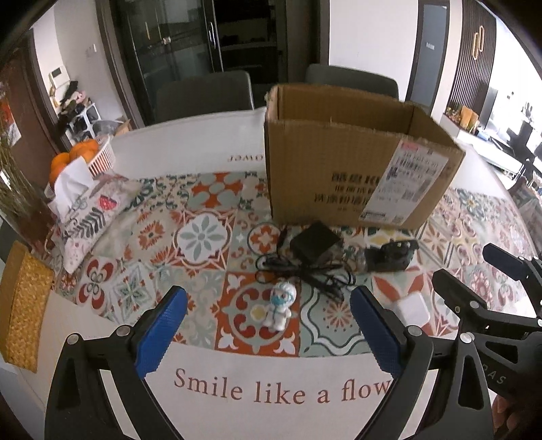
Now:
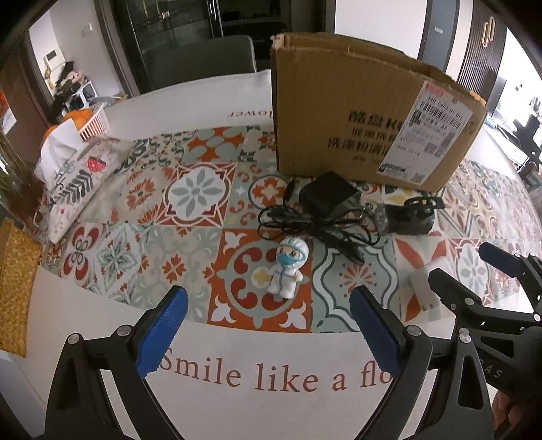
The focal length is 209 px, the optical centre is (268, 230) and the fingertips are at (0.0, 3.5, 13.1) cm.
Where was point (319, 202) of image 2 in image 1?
[307, 250]
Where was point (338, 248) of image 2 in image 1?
[322, 289]
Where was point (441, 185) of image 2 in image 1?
[422, 221]
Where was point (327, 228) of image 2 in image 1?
[313, 273]
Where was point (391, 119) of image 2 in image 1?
[369, 176]
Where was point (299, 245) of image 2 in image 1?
[288, 289]
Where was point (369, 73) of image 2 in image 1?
[349, 140]
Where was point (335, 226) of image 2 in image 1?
[320, 271]
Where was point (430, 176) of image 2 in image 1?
[409, 217]
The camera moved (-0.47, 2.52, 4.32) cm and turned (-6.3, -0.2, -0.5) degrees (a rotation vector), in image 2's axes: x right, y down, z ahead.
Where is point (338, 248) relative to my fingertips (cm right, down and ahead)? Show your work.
Same point in image 1: (322, 289)
Lens distortion: small
Corrected for the turn = (322, 289) rotated by (6.3, 0.2, 0.5) degrees = (321, 265)
Parallax in x = 321 - 338 = -17 px
Pixels from centre = 321 - 268 = 53 px
Depth = (focal length * move right - pixels from centre * move ahead) / parallax = (209 * (-0.47) - 53 * 4.32) / (-17) = (-98.23 - 228.96) / (-17) = -327.19 / (-17) = 19.2 cm
Right of the camera: about 6.7 cm
Down from the camera: about 1.8 cm
Offset = (right, down, depth) - fingertips = (6.7, 1.8, 19.2) - (0.0, 3.5, 13.1) = (6.7, -1.7, 6.1) cm
Would closing now pinch that exact spot? no
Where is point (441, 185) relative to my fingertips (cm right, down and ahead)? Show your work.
Same point in image 1: (422, 221)
Lens distortion: too large to triangulate
Estimated depth: about 20.7 cm
Right of the camera: about 23.6 cm
Down from the camera: about -6.1 cm
Offset = (right, down, depth) - fingertips = (23.6, -6.1, 20.7) - (0.0, 3.5, 13.1) = (23.6, -9.6, 7.6) cm
Would closing now pinch that exact spot? no
